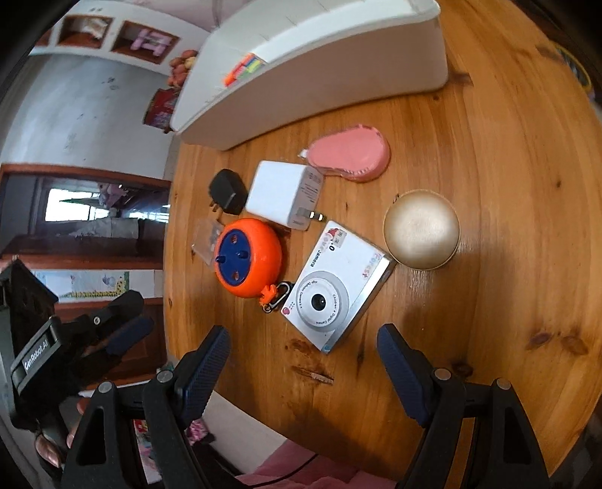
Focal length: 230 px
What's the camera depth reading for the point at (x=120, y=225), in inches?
Close to 92 in.

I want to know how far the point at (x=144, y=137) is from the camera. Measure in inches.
I'd estimate 65 in.

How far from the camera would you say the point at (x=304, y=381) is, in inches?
About 8 in from the camera.

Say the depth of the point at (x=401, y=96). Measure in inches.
It's roughly 6 in from the lens.

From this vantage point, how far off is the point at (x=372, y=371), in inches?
That's 7 in.

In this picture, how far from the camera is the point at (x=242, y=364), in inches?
Maybe 10 in.

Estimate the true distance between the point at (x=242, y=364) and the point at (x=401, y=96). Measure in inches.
Looks like 13 in.

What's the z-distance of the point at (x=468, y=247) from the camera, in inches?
It's 5 in away.

